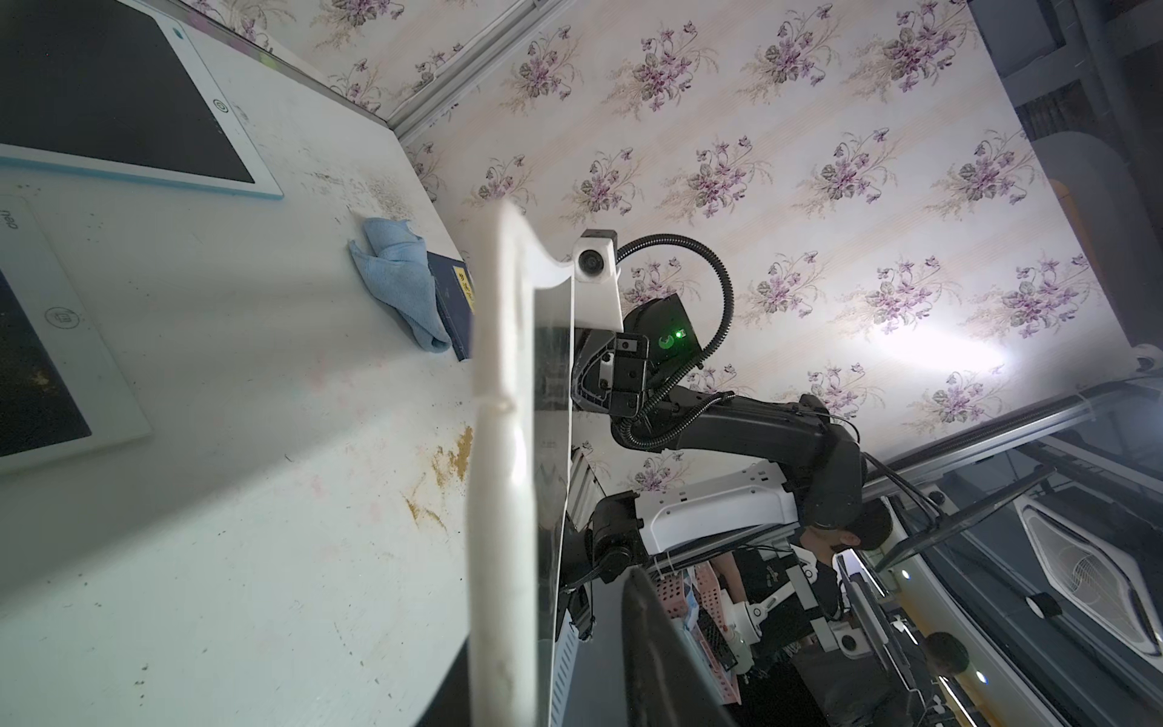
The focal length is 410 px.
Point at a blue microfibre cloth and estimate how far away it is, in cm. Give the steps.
Position in the image: (397, 278)
Edges: (378, 299), (429, 272)
Size in pixels = √((429 − 378)² + (299 − 272)²) = 58 px
Physical size ≈ 7.4 cm
Distance = focal length × physical size ÷ size in pixels = 410 × 7.4 ÷ 58 = 52.3 cm
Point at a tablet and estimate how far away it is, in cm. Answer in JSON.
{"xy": [115, 104], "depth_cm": 32.5}
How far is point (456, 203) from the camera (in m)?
0.871
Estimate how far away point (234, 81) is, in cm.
46.2
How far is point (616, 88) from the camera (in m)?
0.776
